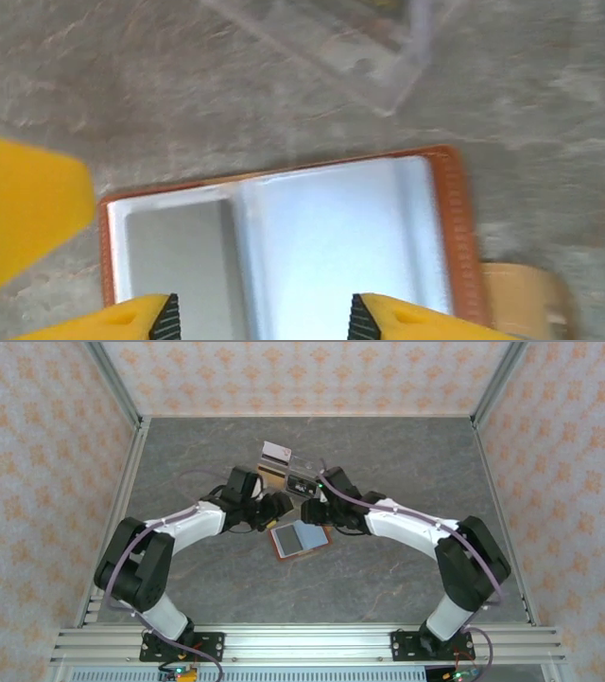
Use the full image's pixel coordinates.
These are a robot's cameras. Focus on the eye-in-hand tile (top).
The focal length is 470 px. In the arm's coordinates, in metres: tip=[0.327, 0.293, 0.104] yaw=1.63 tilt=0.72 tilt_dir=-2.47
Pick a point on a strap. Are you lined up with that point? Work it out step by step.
Strap: pixel (526, 298)
Where the gripper would land, going straight down: (363, 263)
Gap right in the picture ≈ 0.051 m
Gap up in the picture ≈ -0.009 m
Picture right, in the arm's axes = (cos(yaw), sin(yaw)) = (cos(1.63), sin(1.63)) = (-0.059, 0.998)
Picture up, in the arm's axes = (-sin(yaw), cos(yaw)) = (-0.998, -0.059)
Move = gap right × picture right + gap up × picture up = 0.051 × (-0.059, 0.998) + (-0.009) × (-0.998, -0.059) = (0.006, 0.051) m
Target = tip + move = (0.327, 0.293) + (0.006, 0.051) = (0.333, 0.344) m
Distance to move = √(0.006² + 0.051²) = 0.051 m
Lined up (within 0.02 m)? 0.051 ≥ 0.02, so no
